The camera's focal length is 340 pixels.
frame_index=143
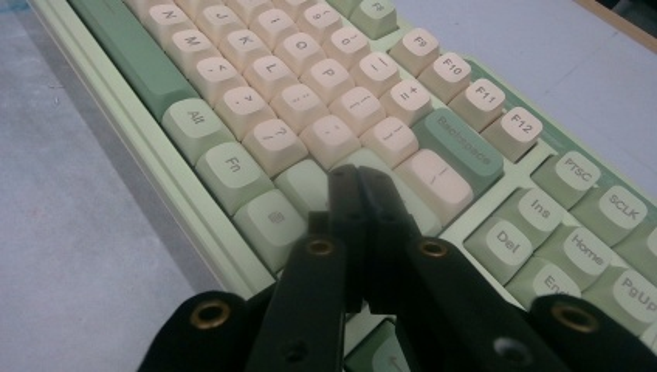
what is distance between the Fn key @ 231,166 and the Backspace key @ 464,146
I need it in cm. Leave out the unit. 8.6
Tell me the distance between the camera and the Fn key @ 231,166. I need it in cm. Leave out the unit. 11.0
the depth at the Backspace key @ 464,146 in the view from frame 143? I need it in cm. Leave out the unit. 12.8
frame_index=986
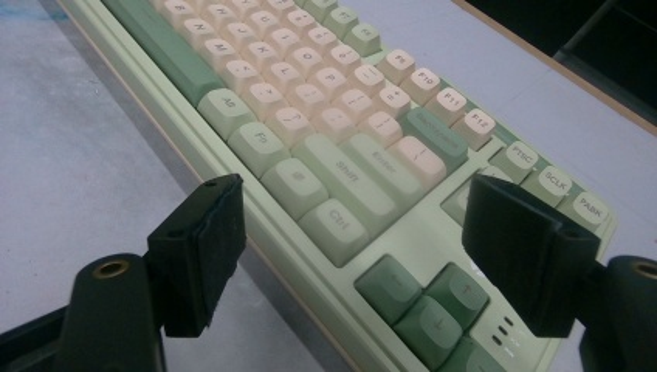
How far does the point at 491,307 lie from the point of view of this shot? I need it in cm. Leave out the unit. 12.6
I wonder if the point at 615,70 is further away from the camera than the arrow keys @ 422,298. yes
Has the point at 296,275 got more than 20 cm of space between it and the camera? no
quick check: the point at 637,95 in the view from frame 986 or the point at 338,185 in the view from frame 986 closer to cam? point at 338,185 in the view from frame 986
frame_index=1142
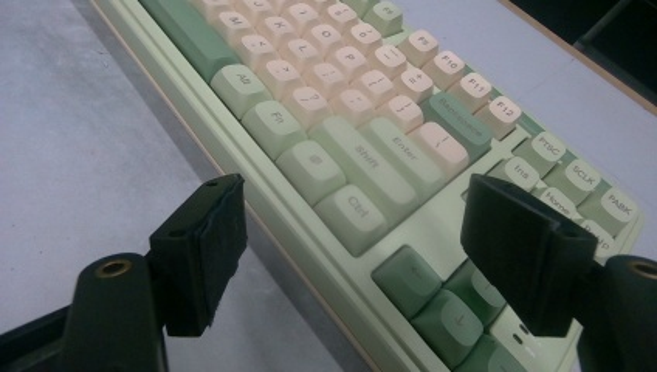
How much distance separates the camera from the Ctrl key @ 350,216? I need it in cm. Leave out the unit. 11.6
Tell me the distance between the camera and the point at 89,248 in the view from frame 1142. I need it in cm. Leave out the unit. 11.2
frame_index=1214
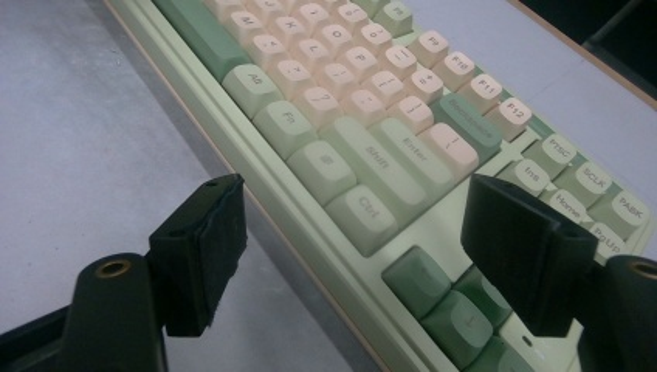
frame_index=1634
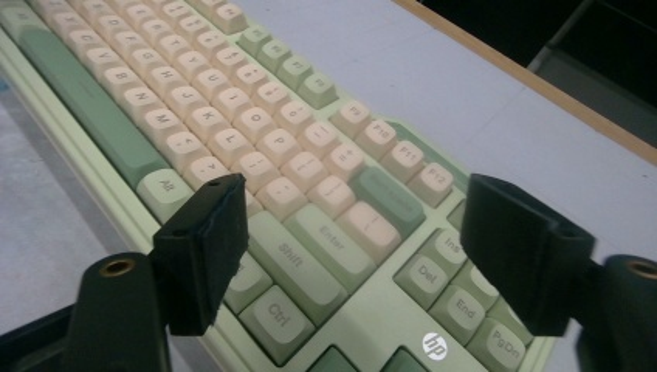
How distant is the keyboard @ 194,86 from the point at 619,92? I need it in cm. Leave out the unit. 165.3
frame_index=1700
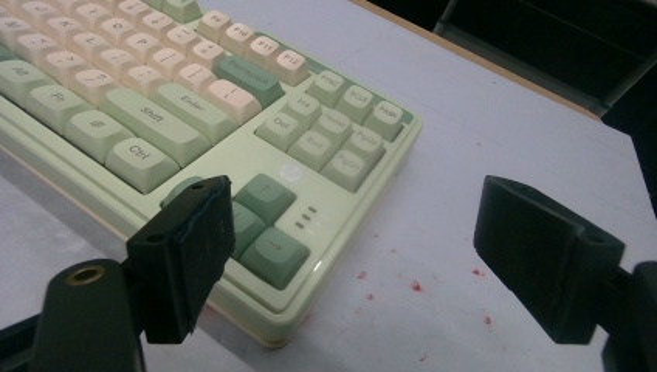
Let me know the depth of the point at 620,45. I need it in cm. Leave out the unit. 126.5
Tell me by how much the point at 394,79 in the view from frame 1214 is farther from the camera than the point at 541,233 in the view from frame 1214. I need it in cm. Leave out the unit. 9.0
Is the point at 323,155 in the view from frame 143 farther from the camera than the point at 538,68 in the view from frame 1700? no
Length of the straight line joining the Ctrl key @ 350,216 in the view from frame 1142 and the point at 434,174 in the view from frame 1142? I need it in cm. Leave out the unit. 4.3
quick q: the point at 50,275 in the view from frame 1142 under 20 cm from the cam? yes
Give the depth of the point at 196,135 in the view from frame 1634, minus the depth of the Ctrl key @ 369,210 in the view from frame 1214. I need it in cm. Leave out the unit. 4.8
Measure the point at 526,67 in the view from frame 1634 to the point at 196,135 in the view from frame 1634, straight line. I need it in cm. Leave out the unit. 165.1
